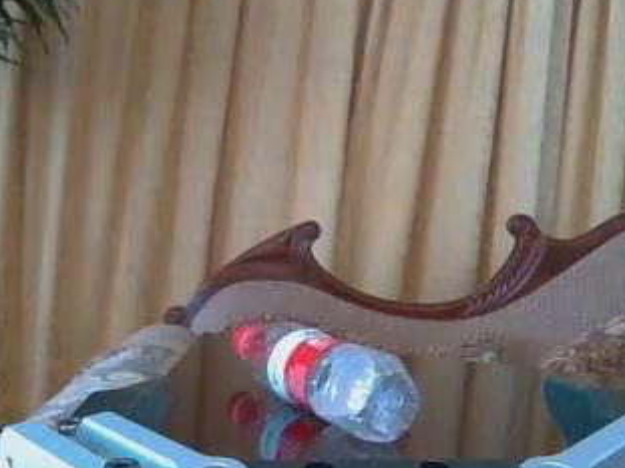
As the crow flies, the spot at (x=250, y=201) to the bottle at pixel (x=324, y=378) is 2.03 metres.
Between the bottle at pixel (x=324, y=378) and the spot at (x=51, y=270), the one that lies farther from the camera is the spot at (x=51, y=270).
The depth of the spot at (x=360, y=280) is 2.61 metres.
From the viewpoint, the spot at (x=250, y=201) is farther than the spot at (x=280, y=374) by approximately 1.97 metres.
